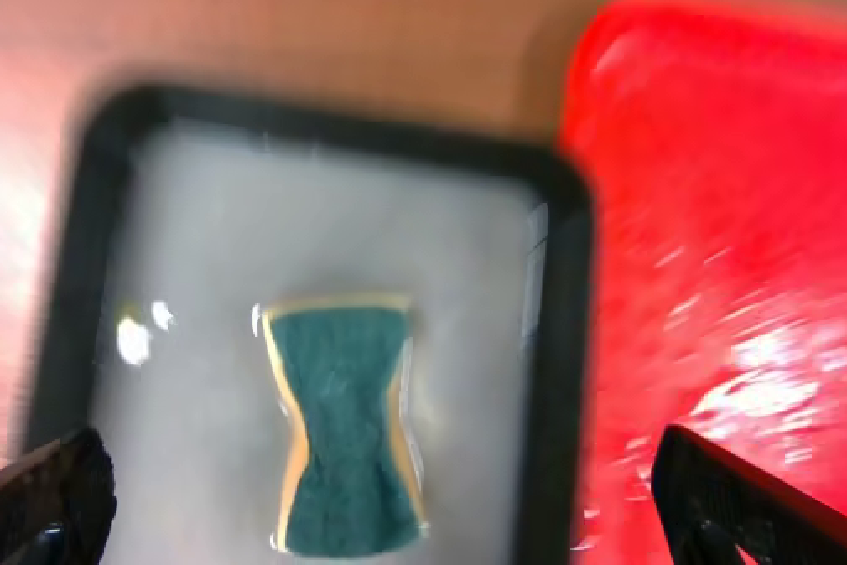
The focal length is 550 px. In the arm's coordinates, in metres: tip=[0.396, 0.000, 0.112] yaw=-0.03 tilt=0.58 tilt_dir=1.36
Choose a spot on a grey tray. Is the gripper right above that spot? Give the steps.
Grey tray: at (567, 297)
Where the gripper would land: (346, 392)
Gap right in the picture ~ 0.085 m
Gap up in the picture ~ 0.035 m
Picture right, in the arm's axes = (cos(yaw), sin(yaw)) = (cos(-0.03), sin(-0.03)) = (1.000, -0.030)
Picture up, in the arm's axes = (-sin(yaw), cos(yaw)) = (0.030, 1.000)
Move = gap right * picture right + gap up * picture up = 0.085 * (1.000, -0.030) + 0.035 * (0.030, 1.000) = (0.086, 0.032) m
New position = tip + move = (0.396, 0.000) + (0.086, 0.032) = (0.482, 0.032) m
Distance to move = sqrt(0.086**2 + 0.032**2) = 0.092 m
Lined up (within 0.02 m)? 0.092 >= 0.02, so no
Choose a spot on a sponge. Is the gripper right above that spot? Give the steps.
Sponge: at (341, 423)
Where the gripper would land: (346, 392)
Gap right in the picture ~ -0.002 m
Gap up in the picture ~ -0.011 m
Picture right, in the arm's axes = (cos(yaw), sin(yaw)) = (cos(-0.03), sin(-0.03)) = (1.000, -0.030)
Picture up, in the arm's axes = (-sin(yaw), cos(yaw)) = (0.030, 1.000)
Move = gap right * picture right + gap up * picture up = -0.002 * (1.000, -0.030) + (-0.011) * (0.030, 1.000) = (-0.002, -0.011) m
New position = tip + move = (0.396, 0.000) + (-0.002, -0.011) = (0.394, -0.011) m
Distance to move = sqrt((-0.002)**2 + (-0.011)**2) = 0.011 m
Lined up (within 0.02 m)? 0.011 < 0.02, so yes
